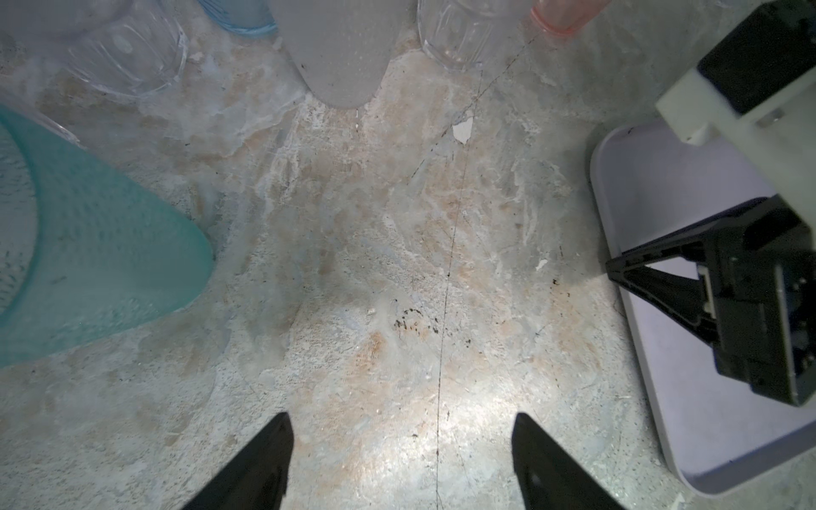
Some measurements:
(1) wrist cam: the frosted tumbler at (106, 261) above or below the jaws' center line, how far
Answer in cm.
Solution: The gripper-frame vertical offset from the gripper line to the frosted tumbler at (106, 261) comes out to 4.6 cm up.
(2) Whether the frosted tumbler at (106, 261) is to the gripper's right. Answer yes or no.
Solution: no
(3) Measured only along the gripper's pointing direction, how far away from the fingertips is the frosted tumbler at (106, 261) (cm)?
Solution: To be level with the frosted tumbler at (106, 261), the gripper must still advance 2.4 cm.
